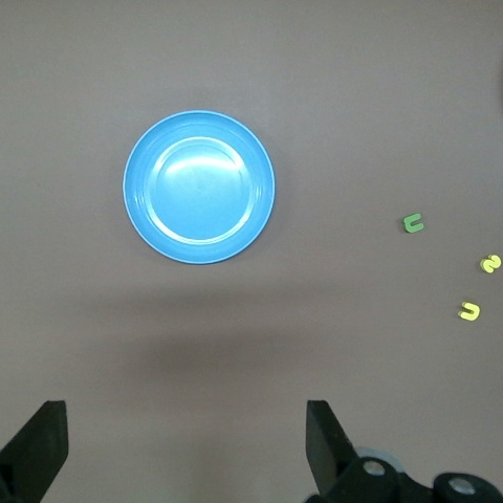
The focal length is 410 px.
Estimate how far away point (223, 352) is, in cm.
58.2
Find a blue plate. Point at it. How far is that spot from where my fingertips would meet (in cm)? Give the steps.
Where the fingertips would meet: pixel (188, 409), depth: about 16.4 cm
Blue plate: pixel (200, 186), depth: about 54.7 cm
Ahead = object depth - fingertip depth = 54.7 - 16.4 = 38.3 cm
Right of the fingertips: about -0.7 cm
Down from the fingertips: about -15.7 cm
Distance = sqrt(ahead^2 + right^2 + down^2) = sqrt(38.3^2 + (-0.7)^2 + (-15.7)^2) = 41.4 cm
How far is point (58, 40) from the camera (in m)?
0.524
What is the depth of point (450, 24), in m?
0.522
